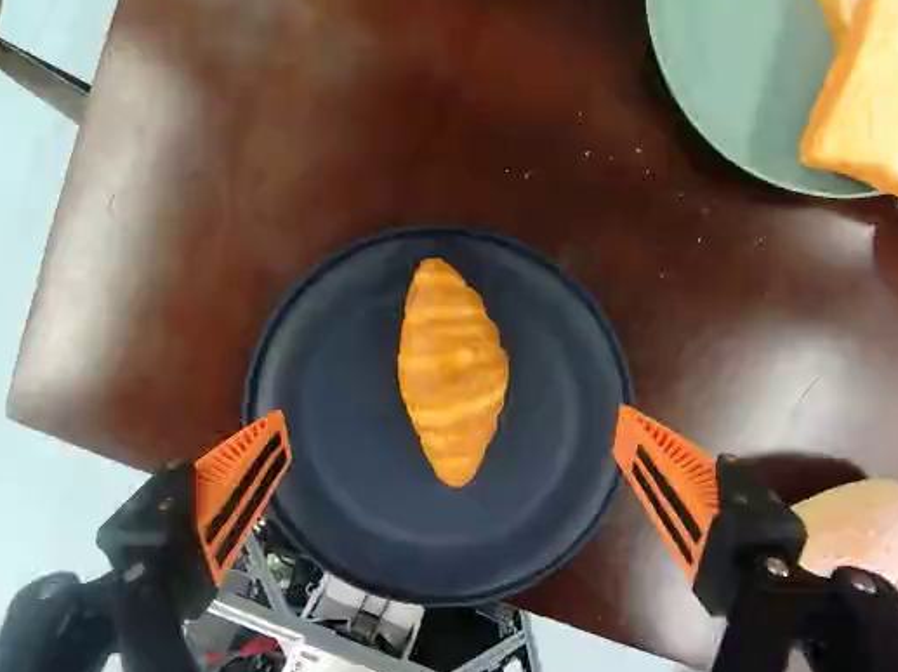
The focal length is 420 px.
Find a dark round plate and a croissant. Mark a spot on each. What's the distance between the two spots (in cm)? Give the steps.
Dark round plate: pixel (339, 502), depth ≈ 29.1 cm
Croissant: pixel (452, 372), depth ≈ 23.4 cm
Offset across the image ≈ 12.4 cm
Depth offset = 29.1 - 23.4 = 5.7 cm
Distance = √(offset across the image² + depth offset²) = √(12.4² + 5.7²) = 13.6 cm
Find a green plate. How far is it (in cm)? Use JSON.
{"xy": [730, 59], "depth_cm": 25.9}
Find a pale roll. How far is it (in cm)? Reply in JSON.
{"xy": [871, 530], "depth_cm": 23.9}
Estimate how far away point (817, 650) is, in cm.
10.4
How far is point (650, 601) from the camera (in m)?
0.30
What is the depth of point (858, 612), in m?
0.09
